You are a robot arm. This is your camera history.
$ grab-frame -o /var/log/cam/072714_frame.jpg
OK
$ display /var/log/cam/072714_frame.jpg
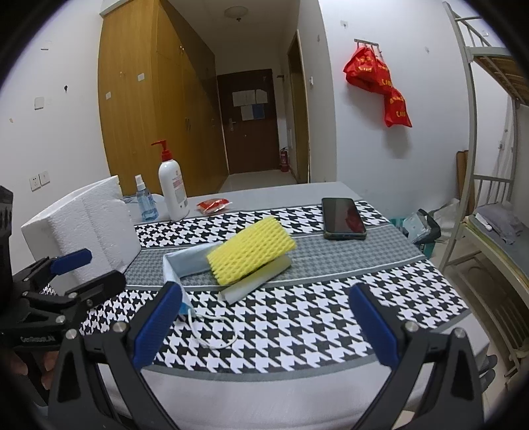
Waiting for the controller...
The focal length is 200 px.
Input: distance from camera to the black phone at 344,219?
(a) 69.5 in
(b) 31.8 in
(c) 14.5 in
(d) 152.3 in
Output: c
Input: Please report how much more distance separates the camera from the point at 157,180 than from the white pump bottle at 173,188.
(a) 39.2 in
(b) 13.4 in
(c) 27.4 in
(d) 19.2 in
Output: a
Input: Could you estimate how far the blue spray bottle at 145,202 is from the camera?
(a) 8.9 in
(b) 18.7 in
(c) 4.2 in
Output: b
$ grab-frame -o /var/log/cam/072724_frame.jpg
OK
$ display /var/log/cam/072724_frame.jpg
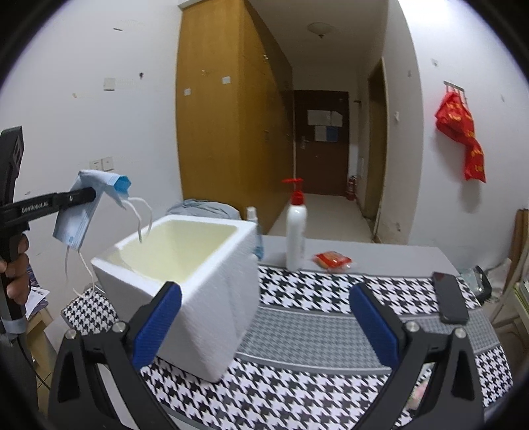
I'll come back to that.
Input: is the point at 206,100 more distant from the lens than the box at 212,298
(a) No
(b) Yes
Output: b
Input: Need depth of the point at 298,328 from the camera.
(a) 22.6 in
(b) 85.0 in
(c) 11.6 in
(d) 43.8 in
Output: c
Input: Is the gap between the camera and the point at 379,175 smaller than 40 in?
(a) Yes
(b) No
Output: b
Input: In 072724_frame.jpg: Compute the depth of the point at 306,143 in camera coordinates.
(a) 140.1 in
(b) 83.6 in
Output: a
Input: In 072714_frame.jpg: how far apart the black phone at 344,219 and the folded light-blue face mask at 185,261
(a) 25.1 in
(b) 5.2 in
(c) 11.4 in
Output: c
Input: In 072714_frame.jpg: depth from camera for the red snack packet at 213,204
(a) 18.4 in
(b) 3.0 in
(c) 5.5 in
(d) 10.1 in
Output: a
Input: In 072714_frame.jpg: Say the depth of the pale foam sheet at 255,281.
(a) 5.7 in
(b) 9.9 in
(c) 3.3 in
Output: b
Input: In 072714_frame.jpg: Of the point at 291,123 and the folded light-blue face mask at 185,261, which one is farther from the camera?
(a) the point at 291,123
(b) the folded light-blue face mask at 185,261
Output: a
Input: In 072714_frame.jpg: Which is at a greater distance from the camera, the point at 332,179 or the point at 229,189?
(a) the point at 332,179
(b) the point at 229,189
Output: b
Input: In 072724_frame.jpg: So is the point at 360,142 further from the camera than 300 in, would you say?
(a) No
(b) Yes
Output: a
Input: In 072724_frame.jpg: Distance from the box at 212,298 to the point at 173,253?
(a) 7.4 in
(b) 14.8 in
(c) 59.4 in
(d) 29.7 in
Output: a
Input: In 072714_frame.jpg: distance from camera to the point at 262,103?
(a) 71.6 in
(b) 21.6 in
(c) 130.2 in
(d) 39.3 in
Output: c
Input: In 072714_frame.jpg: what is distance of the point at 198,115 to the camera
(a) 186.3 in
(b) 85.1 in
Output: b
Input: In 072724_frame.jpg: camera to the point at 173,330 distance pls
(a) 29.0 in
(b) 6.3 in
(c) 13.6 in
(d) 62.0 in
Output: b
